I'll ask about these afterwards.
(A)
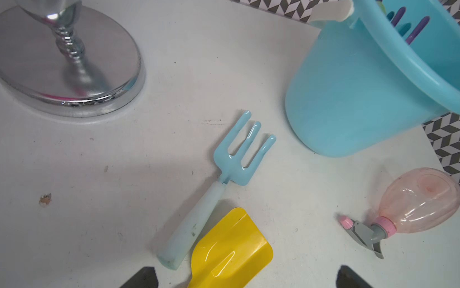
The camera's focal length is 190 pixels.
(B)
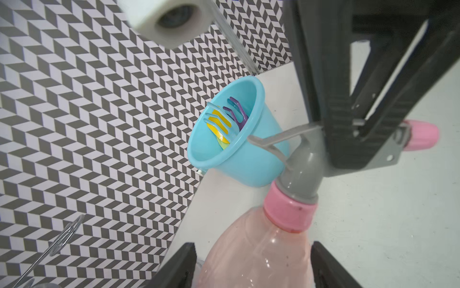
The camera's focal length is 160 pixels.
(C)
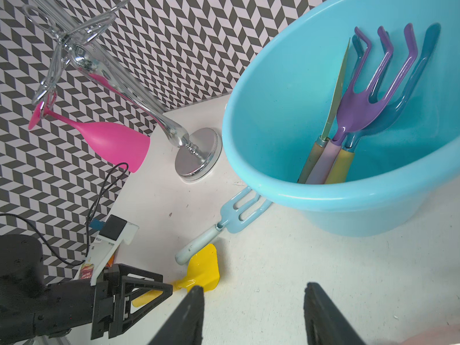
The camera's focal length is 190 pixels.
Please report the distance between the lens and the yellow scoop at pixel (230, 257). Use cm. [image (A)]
About 21.0 cm.
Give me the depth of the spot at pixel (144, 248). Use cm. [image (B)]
About 55.2 cm.
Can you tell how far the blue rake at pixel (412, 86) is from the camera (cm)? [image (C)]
About 17.7 cm.
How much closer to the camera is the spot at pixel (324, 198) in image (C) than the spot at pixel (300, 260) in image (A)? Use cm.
13.4 cm.
